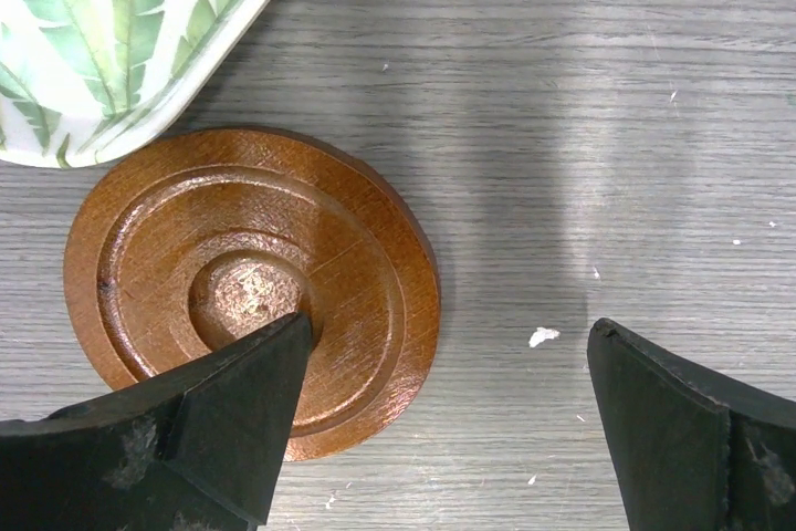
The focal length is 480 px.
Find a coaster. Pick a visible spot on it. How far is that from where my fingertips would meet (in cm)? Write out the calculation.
Where the fingertips would meet: at (446, 329), depth ≈ 14.9 cm
Coaster: at (242, 227), depth ≈ 13.4 cm
Forward = object depth - fingertip depth = 13.4 - 14.9 = -1.5 cm
Right of the fingertips ≈ -5.7 cm
Down from the fingertips ≈ -3.0 cm
Distance = √(forward² + right² + down²) = √((-1.5)² + (-5.7)² + (-3.0)²) = 6.6 cm
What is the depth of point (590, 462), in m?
0.181
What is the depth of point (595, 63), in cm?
12.9
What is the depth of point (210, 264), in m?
0.139
